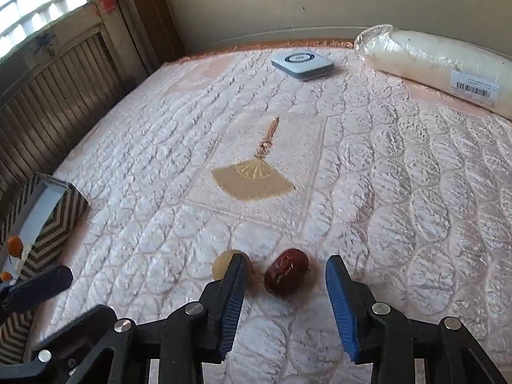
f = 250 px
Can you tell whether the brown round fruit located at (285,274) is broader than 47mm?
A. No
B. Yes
A

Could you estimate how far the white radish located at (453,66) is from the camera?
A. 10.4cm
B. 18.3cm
B

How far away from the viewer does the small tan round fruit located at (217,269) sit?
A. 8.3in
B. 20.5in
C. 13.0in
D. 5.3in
D

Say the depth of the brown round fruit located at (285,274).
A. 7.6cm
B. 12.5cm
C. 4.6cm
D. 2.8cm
B

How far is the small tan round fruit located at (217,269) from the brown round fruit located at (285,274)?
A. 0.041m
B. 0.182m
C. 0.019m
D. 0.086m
A

